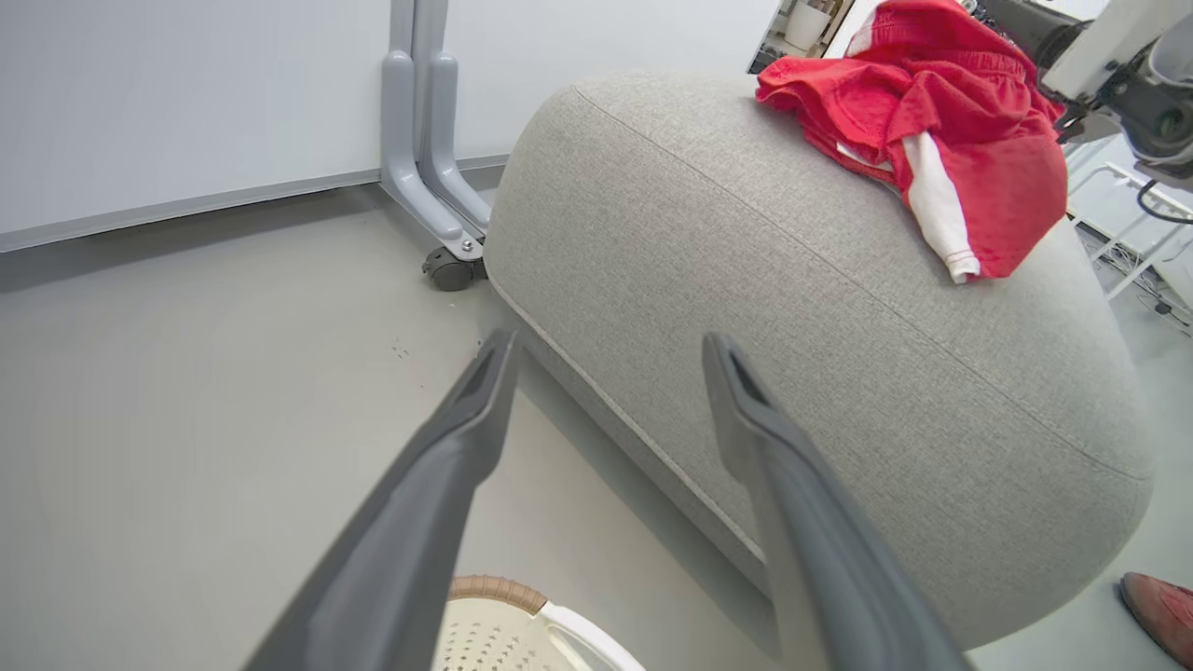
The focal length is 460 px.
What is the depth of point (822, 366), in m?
0.295
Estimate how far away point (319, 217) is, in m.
0.641
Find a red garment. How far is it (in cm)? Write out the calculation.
Location: (929, 105)
Edge pixels: (851, 41), (1052, 225)
Size in pixels = √((1052 − 851)² + (225 − 41)²) = 273 px
Real size ≈ 20.5 cm
Depth = focal length × real size ÷ size in pixels = 460 × 20.5 ÷ 273 = 34.5 cm
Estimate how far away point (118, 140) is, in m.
0.407
